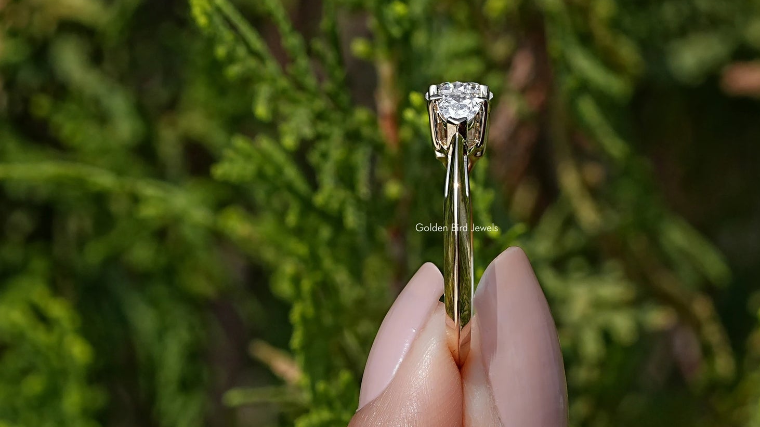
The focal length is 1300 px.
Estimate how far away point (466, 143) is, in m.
0.111
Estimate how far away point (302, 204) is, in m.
0.128
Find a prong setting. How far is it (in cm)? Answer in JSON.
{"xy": [458, 116], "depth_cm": 11.0}
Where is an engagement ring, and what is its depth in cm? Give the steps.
Location: (459, 159)
Opposite edges: (457, 81), (459, 364)
Apparent size = √((459 − 457)² + (364 − 81)²) = 283 px
Physical size ≈ 2.4 cm
Distance = focal length × physical size / apparent size = 1300 × 2.4 / 283 = 11.0 cm
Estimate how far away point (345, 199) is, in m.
0.128
